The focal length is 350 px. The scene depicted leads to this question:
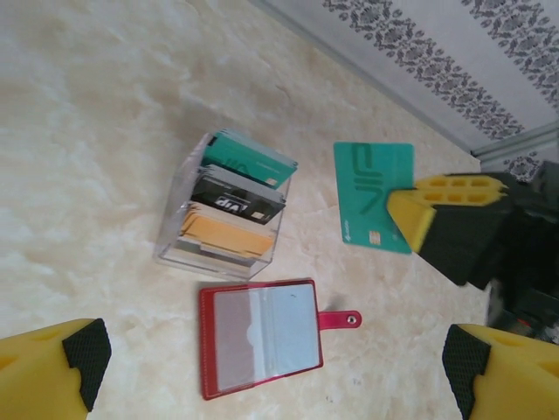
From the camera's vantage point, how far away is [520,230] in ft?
0.602

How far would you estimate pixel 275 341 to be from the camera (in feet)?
1.230

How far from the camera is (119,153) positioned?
33.0 centimetres

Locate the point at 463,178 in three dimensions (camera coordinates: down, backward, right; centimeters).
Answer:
(-2.2, -21.9, 12.2)

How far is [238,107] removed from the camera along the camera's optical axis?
16.87 inches

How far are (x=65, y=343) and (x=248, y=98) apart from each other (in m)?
0.406

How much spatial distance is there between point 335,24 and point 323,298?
0.432 meters

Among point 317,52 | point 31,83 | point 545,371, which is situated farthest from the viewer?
point 317,52

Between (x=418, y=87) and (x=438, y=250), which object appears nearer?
(x=438, y=250)

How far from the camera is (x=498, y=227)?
0.599 feet

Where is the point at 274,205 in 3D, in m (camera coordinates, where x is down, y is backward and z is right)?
(-0.008, -0.346, 0.001)

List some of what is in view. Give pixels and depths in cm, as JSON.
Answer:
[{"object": "black card", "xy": [237, 204], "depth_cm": 33.9}, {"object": "green card", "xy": [251, 159], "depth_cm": 33.5}, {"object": "orange card", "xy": [225, 237], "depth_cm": 33.0}]

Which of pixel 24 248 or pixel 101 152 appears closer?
pixel 24 248

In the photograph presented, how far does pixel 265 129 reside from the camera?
44.7cm

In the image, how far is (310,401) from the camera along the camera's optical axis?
1.294ft

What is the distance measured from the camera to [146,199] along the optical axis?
33.5 centimetres

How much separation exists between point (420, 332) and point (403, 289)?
7.4cm

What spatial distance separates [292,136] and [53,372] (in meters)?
0.429
